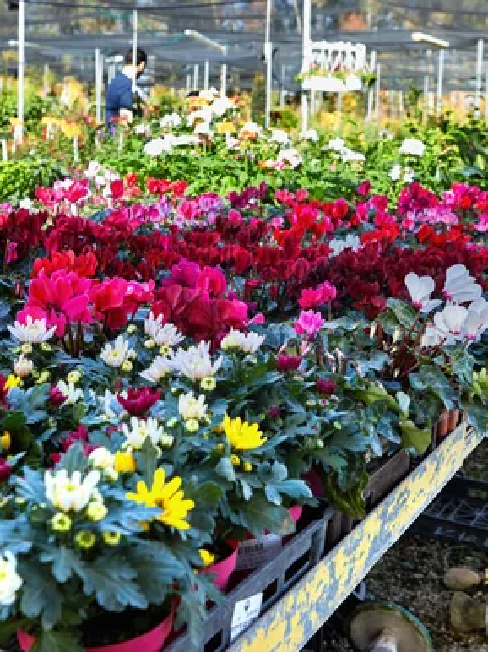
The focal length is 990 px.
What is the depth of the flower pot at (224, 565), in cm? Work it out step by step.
Edge pixels: (239, 543), (209, 577)
Actual size ≈ 4.8 cm
Size in pixels = √((239 − 209)² + (577 − 543)²) = 45 px
Depth = focal length × actual size / size in pixels = 990 × 4.8 / 45 = 105.6 cm
